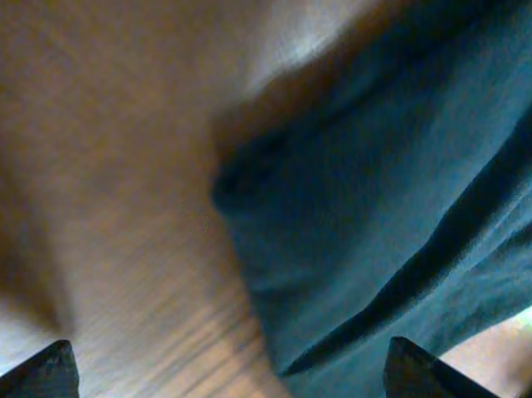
In order to align with the garment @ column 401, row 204, should the arm translate left or right?
A) left
B) right

B) right

How far is the garment in front of your fingers, counting only the direction they point?
A) 2.6 in
B) 1.4 in

B) 1.4 in

in gripper frame, up/down to the garment?
A) 1.0 in down
B) 1.0 in up

B) 1.0 in up

